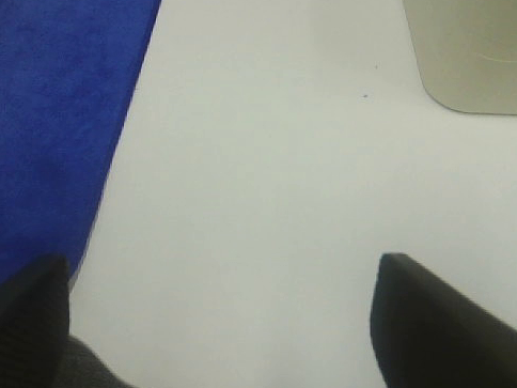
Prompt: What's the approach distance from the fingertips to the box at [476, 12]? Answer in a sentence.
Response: The box at [476, 12] is 24.3 centimeters ahead.

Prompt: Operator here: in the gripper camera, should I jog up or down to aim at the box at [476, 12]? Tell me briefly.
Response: Up, in the image.

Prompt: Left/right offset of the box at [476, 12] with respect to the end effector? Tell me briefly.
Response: About 16.6 centimeters right, I think.

